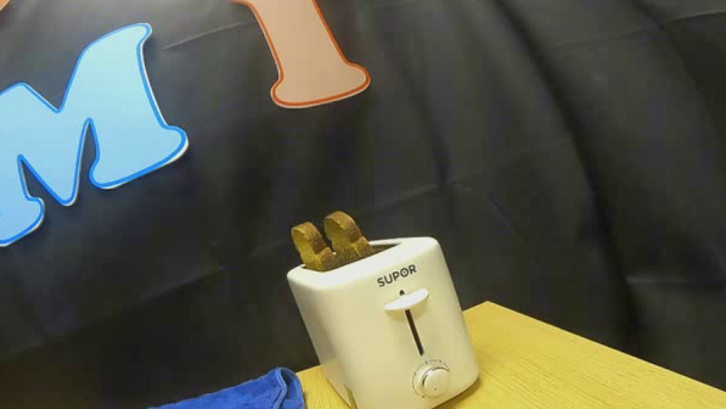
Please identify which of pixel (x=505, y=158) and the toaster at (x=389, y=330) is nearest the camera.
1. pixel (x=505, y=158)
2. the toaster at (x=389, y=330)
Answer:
2
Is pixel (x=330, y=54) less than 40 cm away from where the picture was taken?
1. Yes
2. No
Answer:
2
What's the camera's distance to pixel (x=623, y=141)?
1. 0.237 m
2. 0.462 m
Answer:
2
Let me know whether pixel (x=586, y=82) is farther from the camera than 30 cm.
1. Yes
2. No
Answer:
1
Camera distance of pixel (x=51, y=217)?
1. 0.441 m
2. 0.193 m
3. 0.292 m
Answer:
1
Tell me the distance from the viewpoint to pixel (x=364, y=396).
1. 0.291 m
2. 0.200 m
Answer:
1
